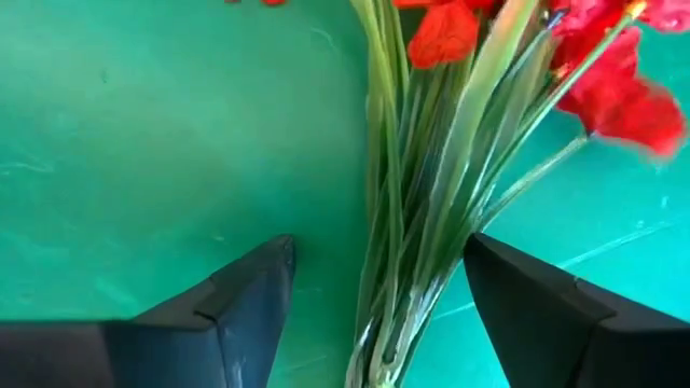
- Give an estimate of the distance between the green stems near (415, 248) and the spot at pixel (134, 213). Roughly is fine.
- 86 mm
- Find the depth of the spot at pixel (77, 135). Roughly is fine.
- 104 mm
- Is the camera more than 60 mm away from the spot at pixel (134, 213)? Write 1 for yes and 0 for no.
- 1
